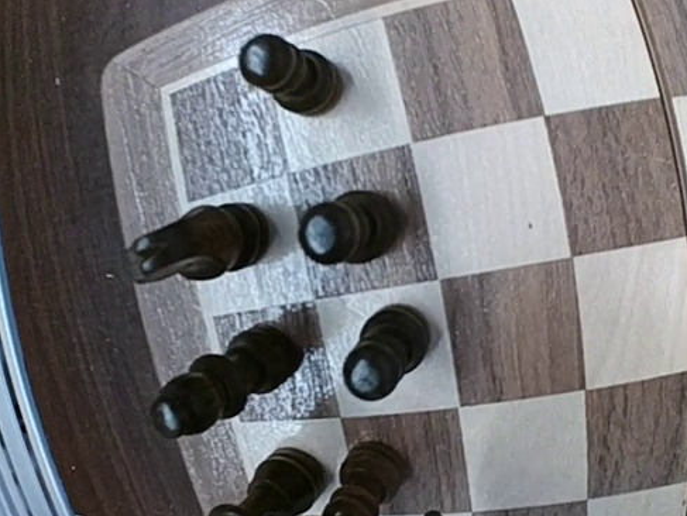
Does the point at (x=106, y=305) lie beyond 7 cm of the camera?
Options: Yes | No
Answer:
Yes
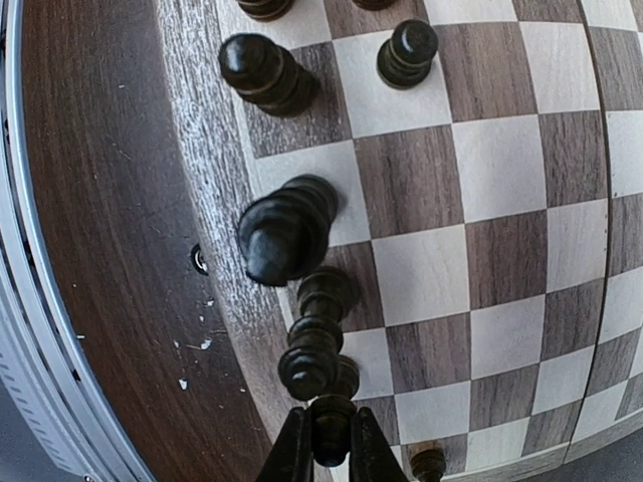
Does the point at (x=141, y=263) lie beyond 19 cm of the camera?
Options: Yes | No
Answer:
No
